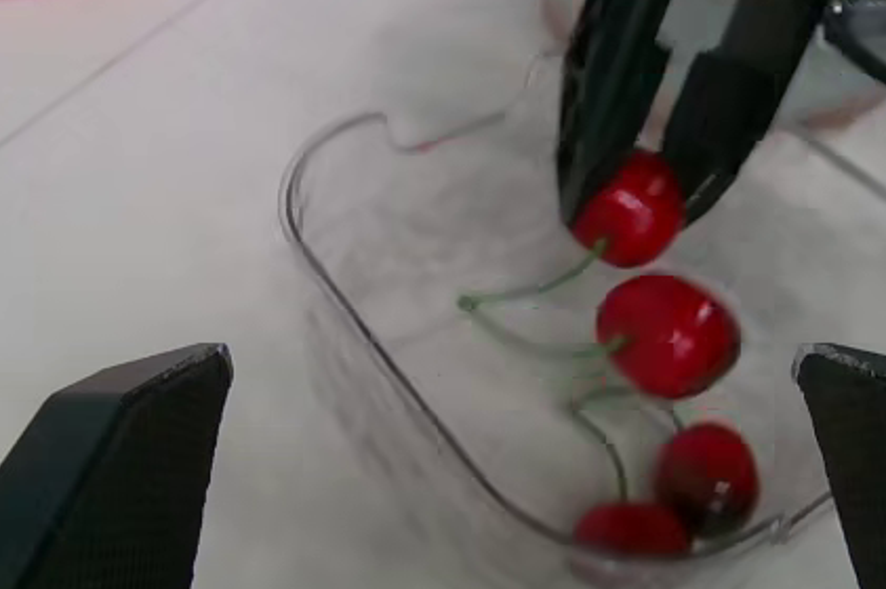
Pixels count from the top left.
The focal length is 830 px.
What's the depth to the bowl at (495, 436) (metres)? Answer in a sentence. The bowl at (495, 436) has a depth from the camera of 0.249 metres.
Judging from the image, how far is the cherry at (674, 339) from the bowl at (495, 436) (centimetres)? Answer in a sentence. The straight-line distance between the cherry at (674, 339) and the bowl at (495, 436) is 7.9 centimetres.
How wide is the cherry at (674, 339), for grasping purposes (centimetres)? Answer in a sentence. The real-world width of the cherry at (674, 339) is close to 3.1 centimetres.
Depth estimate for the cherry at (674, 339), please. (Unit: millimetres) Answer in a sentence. The depth of the cherry at (674, 339) is 186 millimetres.
